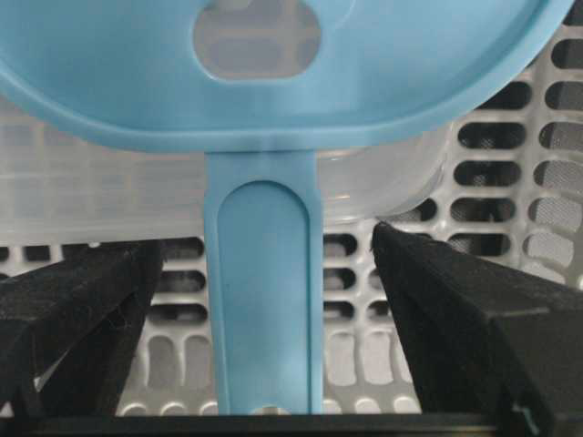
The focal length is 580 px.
1. How far does the camera sit from the point at (199, 24) in inches?
approx. 4.6 in
2. Give the depth of the handle at (264, 300) relative to the camera. Answer in inches.
approx. 5.2 in
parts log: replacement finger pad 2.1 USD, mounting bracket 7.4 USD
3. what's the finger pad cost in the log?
2.1 USD
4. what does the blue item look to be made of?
It looks like smooth molded plastic.
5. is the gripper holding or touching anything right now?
Doesn't look like it, the jaws are open
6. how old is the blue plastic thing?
Can't tell its age from a photo.
